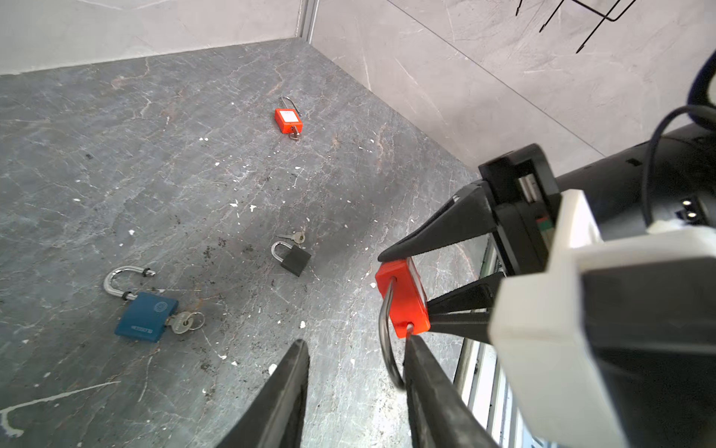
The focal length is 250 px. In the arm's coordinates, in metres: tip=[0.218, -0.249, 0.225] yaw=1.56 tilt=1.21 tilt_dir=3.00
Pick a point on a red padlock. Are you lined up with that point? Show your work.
Red padlock: at (407, 299)
Going straight down, the gripper lands at: (283, 414)
Gap right in the image: about 0.041 m
Gap up in the image: about 0.036 m
Image right, in the arm's axes = (cos(yaw), sin(yaw)) = (cos(1.56), sin(1.56)) = (0.011, 1.000)
Image up, in the arm's axes = (-sin(yaw), cos(yaw)) = (-1.000, 0.011)
Move = gap right * image right + gap up * image up = 0.041 * (0.011, 1.000) + 0.036 * (-1.000, 0.011) = (-0.036, 0.041) m
Target = tip + move = (0.218, -0.249) + (-0.036, 0.041) = (0.182, -0.208) m
Length of the move = sqrt((-0.036)^2 + 0.041^2) = 0.055 m
Lined up (within 0.02 m)? 0.055 >= 0.02, so no
